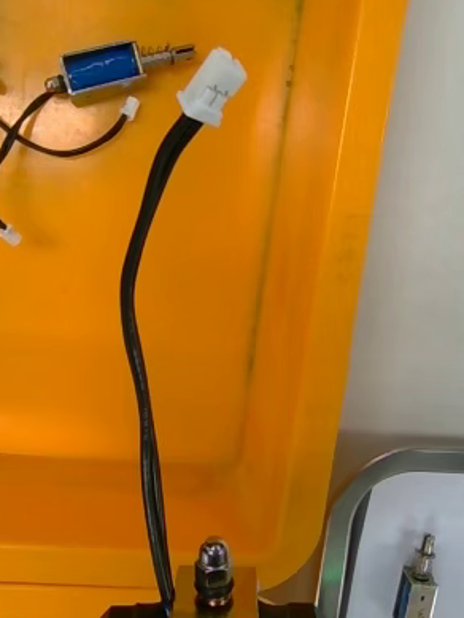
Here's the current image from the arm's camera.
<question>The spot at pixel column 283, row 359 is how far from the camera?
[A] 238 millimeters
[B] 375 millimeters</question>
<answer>[A]</answer>
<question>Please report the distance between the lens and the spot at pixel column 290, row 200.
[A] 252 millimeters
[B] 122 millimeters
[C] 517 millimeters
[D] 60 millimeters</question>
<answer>[A]</answer>
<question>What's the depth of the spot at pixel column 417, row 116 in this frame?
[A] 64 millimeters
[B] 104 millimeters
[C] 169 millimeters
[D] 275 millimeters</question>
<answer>[D]</answer>
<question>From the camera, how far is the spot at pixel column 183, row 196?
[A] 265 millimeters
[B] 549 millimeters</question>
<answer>[A]</answer>
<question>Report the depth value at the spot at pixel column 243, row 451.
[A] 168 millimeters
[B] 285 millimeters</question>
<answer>[B]</answer>
